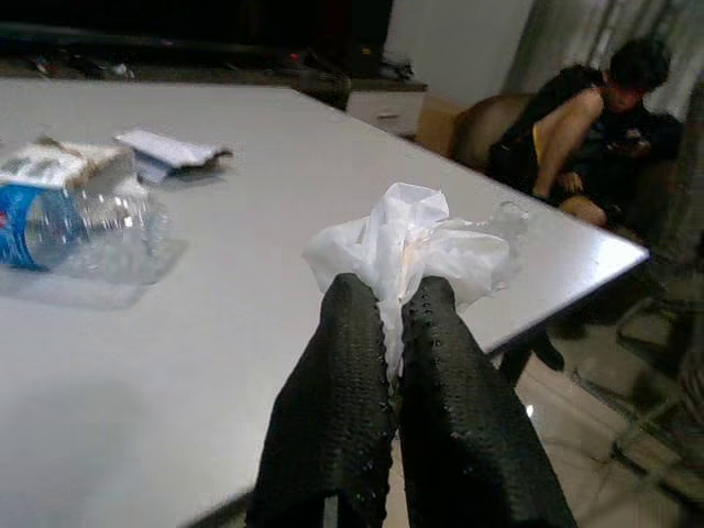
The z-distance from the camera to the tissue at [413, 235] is four inches.
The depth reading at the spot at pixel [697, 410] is twenty-six inches.
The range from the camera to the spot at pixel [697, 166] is forty inches.
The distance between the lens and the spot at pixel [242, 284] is twelve inches.
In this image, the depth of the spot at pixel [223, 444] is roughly eight inches.
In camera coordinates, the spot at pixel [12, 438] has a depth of seven inches.
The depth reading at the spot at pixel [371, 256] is four inches.
